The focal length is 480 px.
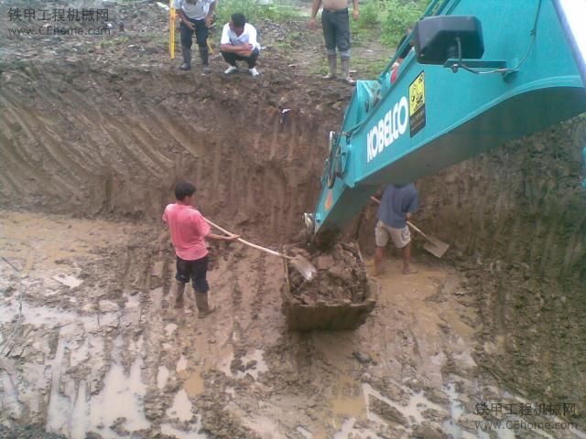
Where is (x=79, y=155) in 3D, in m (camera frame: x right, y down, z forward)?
(-2.89, -0.87, 6.51)

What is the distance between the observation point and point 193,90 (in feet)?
21.7

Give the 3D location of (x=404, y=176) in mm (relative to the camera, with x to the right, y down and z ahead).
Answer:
(644, -252, 2791)

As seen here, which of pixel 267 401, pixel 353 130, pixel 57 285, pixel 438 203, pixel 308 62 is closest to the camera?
pixel 353 130

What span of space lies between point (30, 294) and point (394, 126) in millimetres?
4223

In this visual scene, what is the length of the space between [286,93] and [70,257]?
11.4 ft

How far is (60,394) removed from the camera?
399 centimetres

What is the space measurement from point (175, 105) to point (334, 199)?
143 inches

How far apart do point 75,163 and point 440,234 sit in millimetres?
4936

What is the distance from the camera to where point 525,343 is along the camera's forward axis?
15.9 ft

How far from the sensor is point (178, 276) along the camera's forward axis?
15.8 feet

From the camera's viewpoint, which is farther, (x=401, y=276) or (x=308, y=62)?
(x=308, y=62)

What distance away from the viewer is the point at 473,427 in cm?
400

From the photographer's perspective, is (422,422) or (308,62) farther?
(308,62)

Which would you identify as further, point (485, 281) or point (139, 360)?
point (485, 281)

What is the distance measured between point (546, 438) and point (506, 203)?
2.92m

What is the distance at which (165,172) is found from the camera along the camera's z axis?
6.46 meters

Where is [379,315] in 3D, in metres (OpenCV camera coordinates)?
(0.90, 1.00, 5.02)

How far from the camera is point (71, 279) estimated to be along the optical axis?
5.27 m

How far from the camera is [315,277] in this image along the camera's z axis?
4367mm

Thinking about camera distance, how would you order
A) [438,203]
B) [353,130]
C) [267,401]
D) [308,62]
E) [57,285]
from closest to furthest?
[353,130]
[267,401]
[57,285]
[438,203]
[308,62]

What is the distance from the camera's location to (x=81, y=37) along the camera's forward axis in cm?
780

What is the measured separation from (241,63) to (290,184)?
85.8 inches
